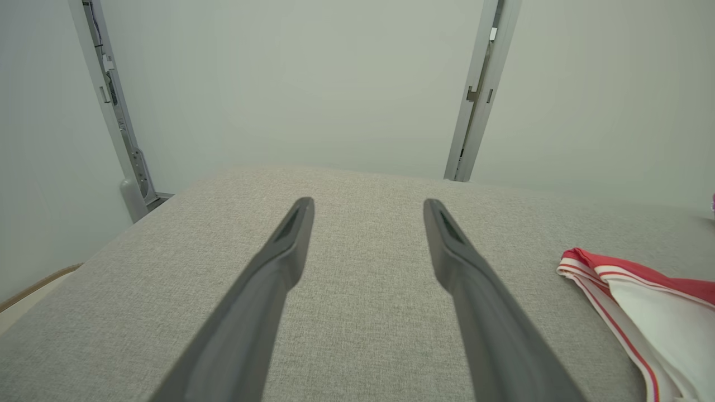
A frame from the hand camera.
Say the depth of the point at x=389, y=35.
The camera is 65 centimeters from the point at x=389, y=35.
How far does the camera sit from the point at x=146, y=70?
Around 75 centimeters.
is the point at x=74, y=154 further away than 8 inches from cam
yes
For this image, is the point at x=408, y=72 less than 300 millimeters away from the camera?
no
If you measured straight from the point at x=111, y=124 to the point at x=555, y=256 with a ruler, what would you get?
That's roughly 89 centimeters.
